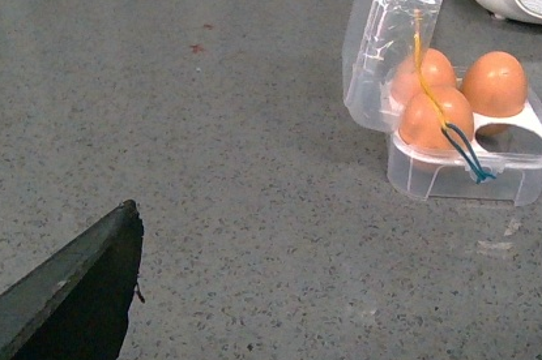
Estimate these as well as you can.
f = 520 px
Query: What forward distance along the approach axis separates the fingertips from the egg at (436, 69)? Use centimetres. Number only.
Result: 21.7
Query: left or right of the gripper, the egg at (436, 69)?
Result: right
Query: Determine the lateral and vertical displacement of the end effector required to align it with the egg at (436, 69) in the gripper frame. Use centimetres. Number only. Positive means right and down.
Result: [7.2, 7.1]
